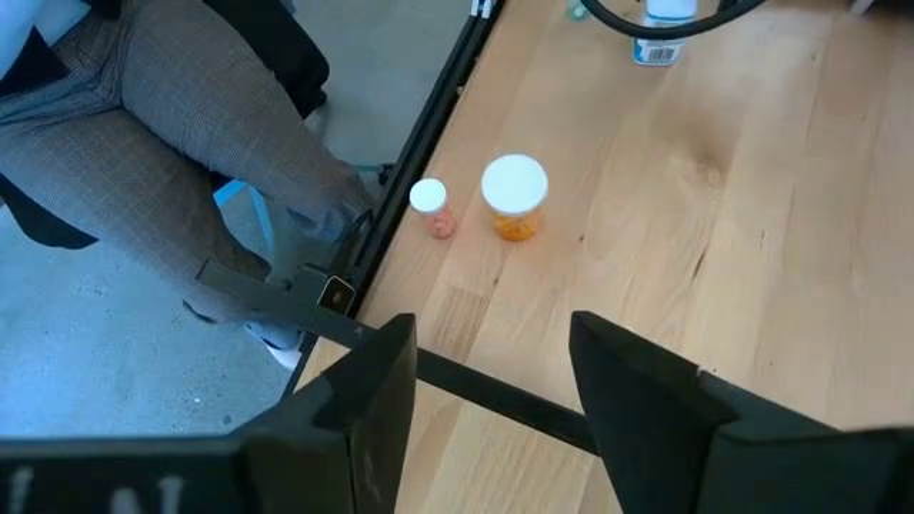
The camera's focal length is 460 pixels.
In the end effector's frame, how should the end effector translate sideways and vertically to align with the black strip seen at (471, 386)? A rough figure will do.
1 cm to the left, then 5 cm down.
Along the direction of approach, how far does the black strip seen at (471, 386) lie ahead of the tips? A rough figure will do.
5 cm.
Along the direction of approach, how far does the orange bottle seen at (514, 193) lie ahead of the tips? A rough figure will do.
21 cm.
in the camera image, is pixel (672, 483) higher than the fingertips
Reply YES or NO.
NO.
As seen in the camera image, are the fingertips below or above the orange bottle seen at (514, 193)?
Below.
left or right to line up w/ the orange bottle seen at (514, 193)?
Right.
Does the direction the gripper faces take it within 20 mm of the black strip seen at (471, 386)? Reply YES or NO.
NO.
